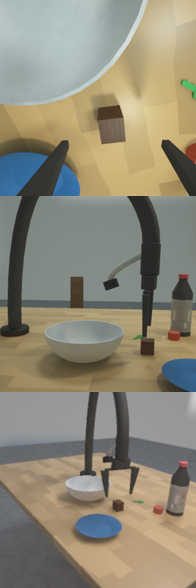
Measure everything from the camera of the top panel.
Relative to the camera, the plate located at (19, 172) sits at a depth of 0.219 meters.
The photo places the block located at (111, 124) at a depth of 0.146 meters.
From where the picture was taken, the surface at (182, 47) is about 0.146 meters away.
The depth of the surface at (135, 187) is 0.233 meters.
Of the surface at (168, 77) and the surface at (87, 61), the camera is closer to the surface at (87, 61).
